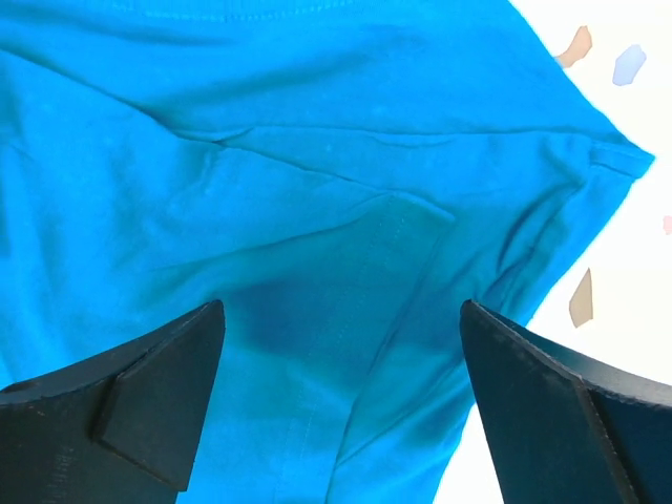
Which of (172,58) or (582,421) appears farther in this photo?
(172,58)

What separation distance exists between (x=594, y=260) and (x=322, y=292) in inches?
4.46

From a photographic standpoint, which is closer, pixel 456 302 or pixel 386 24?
pixel 386 24

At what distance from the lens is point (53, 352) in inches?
6.46

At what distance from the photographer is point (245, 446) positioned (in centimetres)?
18.0

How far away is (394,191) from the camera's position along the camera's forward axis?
15.6 cm

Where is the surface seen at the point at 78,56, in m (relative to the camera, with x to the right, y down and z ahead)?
(-0.090, -0.069, 0.139)

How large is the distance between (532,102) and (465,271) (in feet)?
0.223

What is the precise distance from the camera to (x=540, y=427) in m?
0.088

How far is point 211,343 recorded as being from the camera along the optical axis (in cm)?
13.3

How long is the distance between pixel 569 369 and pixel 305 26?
0.430 ft

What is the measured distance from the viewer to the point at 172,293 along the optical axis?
16.0 centimetres

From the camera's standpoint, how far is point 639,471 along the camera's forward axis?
61 millimetres

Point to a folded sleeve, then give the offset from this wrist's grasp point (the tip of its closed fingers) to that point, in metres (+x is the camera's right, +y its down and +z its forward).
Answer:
(420, 252), offset (0.031, -0.020, 0.014)

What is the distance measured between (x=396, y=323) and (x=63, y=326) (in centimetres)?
13.2

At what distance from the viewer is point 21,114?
0.142m

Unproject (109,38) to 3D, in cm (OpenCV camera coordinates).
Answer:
(-7.9, -7.4, 13.7)

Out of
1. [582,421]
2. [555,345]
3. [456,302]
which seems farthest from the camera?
[456,302]
